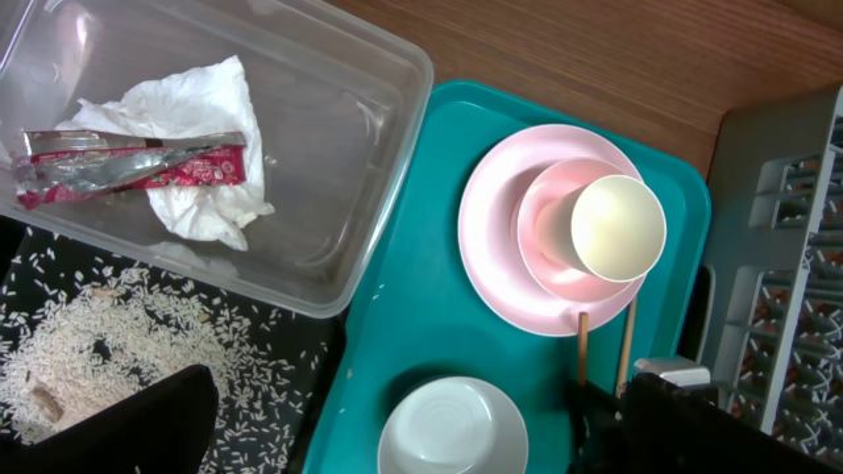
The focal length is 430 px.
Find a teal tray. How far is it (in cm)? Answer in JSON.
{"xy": [426, 331], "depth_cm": 37.5}
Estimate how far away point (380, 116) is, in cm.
37.0
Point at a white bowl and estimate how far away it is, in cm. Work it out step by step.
Position in the image: (455, 432)
Edges: (386, 425), (524, 425)
Span in pixels = 524 - 386 = 138 px
True span ~ 11.6 cm
Distance = focal length * true span / span in pixels = 430 * 11.6 / 138 = 36.1 cm
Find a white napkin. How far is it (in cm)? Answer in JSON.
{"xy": [194, 104], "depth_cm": 31.8}
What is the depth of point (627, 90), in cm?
41.6
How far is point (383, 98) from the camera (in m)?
0.367
